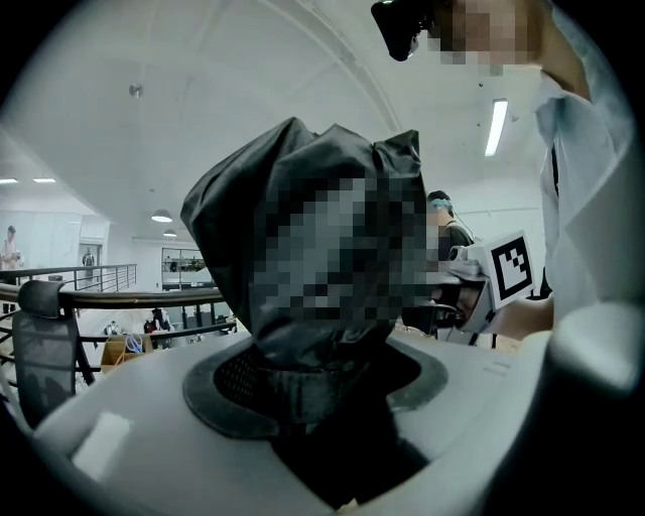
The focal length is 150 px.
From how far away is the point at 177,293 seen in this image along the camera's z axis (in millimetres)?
667

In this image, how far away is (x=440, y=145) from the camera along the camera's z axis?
240.4 cm

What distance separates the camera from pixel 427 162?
9.871 feet

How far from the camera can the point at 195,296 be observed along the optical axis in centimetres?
73.1

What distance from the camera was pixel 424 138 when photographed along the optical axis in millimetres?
2322

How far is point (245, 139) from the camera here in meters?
2.55

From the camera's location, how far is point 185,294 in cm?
69.5

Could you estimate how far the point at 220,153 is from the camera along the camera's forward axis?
2.79m

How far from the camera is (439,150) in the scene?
2555 mm
